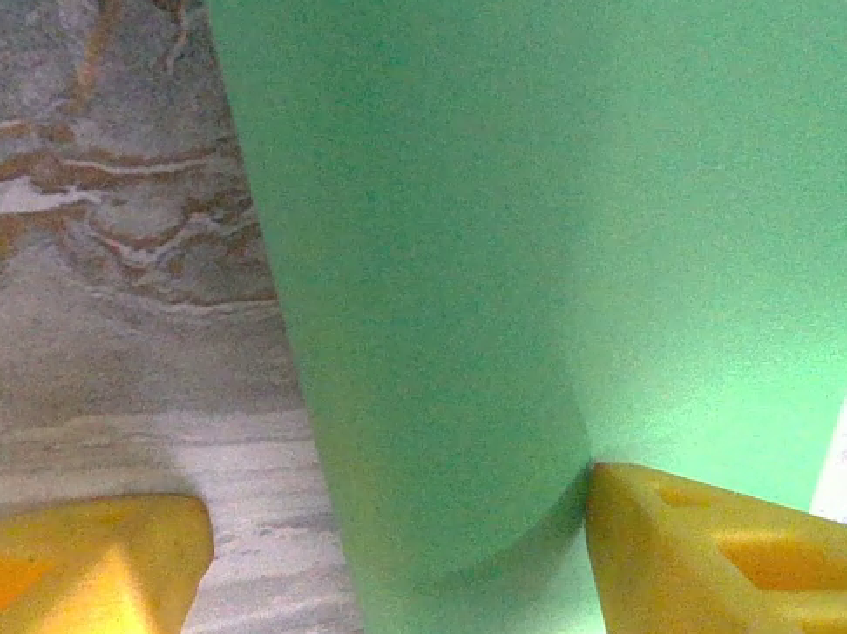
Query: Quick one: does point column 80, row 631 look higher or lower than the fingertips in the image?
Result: lower
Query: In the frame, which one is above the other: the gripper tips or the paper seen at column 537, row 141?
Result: the paper seen at column 537, row 141
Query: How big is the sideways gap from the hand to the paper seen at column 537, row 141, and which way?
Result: 0.6 in to the right
